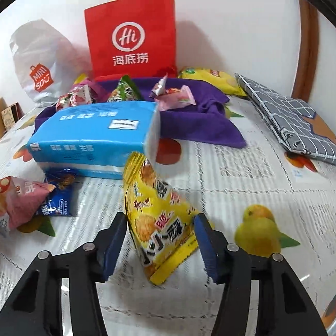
> The red bag near (131, 41) vs the tissue pack near (95, 137), which is nearer the lens? Use a full sentence.
Comparing the red bag near (131, 41) and the tissue pack near (95, 137), the smaller distance from the camera belongs to the tissue pack.
> Let me know the depth of the point at (222, 50). Use a full sentence.
The depth of the point at (222, 50) is 37.9 centimeters.
> Let me know the depth of the point at (238, 184). Use a full sentence.
Seen from the camera, the point at (238, 184) lies at a depth of 16.4 centimeters.
> how far past the point at (133, 247) is the point at (283, 162), depth-wise
Use a full sentence.
Measured from the camera, the point at (283, 162) sits behind the point at (133, 247) by 7.4 centimeters.
> distance from camera to the point at (263, 136)? Use a full sentence.
The distance from the camera to the point at (263, 136) is 23.2 centimeters.
> Could you check which is nearer to the camera, the point at (161, 50) or the point at (156, 143)? Use a full sentence.
When the point at (161, 50) and the point at (156, 143) are compared by distance to the camera, the closer is the point at (156, 143).
> Judging from the image, how far is the point at (156, 143) from the tissue pack near (95, 137)? Use a full sentence.
The distance of the point at (156, 143) from the tissue pack near (95, 137) is about 7.3 centimeters.
> Say how far the red bag near (131, 41) is from the point at (133, 247). Use a full sentence.
The direct distance between the red bag near (131, 41) and the point at (133, 247) works out to 41.3 centimeters.
